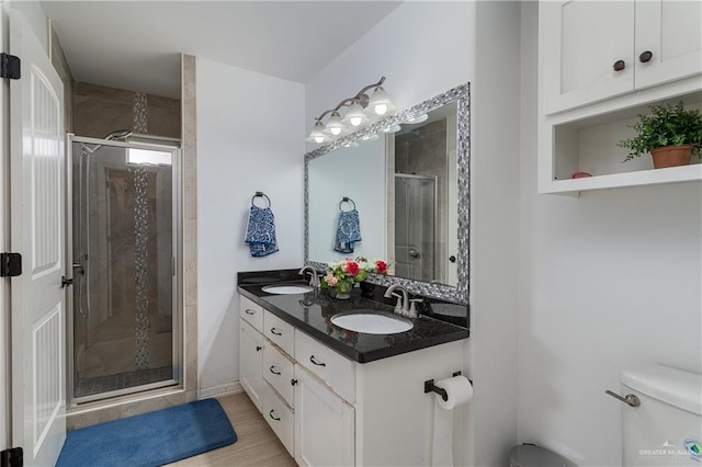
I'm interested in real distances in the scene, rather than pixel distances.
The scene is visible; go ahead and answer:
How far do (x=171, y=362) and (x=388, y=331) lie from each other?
1955mm

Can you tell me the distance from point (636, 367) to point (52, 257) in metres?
2.55

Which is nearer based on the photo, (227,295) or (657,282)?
(657,282)

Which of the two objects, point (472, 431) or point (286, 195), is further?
point (286, 195)

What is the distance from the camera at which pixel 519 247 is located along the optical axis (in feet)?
5.44

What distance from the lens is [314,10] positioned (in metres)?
1.93

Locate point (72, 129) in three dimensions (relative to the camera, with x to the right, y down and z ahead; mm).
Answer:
(-2321, -865, 2854)

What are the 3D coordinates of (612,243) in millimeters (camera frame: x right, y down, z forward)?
(1018, 41, 1331)

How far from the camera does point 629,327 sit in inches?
50.6

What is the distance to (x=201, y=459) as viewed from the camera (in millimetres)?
1855

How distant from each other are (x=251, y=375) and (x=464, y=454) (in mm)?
1417

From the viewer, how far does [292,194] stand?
9.41ft

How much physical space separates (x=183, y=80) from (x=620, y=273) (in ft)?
9.10

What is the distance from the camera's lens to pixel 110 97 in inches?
120

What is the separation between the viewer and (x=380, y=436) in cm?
127

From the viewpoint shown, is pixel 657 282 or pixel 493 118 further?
pixel 493 118

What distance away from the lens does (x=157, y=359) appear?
8.82ft

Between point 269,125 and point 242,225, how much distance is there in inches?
33.2

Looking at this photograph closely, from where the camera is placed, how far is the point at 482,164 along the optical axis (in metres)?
1.52

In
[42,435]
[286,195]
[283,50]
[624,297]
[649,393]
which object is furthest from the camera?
[286,195]

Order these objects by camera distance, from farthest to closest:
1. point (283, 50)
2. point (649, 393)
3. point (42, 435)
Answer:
point (283, 50), point (42, 435), point (649, 393)

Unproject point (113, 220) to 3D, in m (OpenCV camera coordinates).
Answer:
(-1.75, -0.09, 2.52)

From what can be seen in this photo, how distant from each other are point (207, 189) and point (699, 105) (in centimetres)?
261
